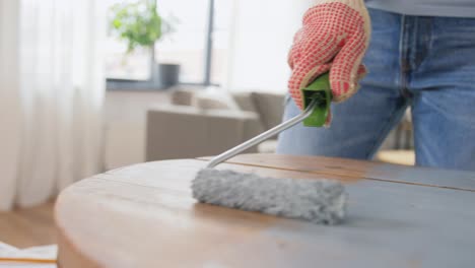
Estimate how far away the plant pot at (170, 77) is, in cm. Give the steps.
Edge pixels: (166, 63), (166, 88)
Physical span ≈ 19.4 cm
Span in pixels = 88 − 63 = 25 px
Focal length ≈ 540 px
Depth = focal length × physical span / span in pixels = 540 × 19.4 / 25 = 419.0 cm
